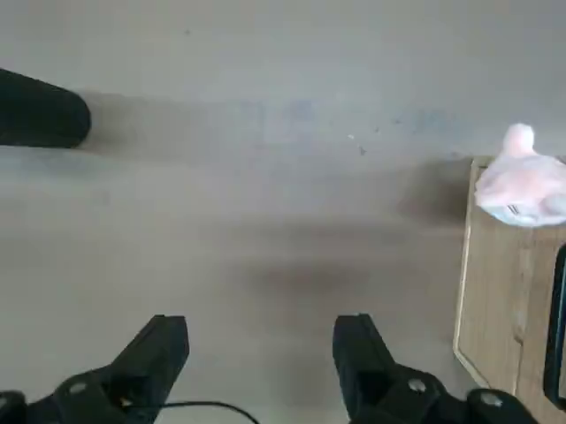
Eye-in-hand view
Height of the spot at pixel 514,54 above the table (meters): 0.00
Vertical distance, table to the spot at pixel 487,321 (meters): 0.09
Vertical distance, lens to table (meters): 0.56
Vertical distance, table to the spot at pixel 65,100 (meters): 0.05
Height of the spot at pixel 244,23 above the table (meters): 0.00
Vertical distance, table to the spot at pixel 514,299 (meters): 0.14
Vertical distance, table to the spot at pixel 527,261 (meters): 0.16
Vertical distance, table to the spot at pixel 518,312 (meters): 0.15
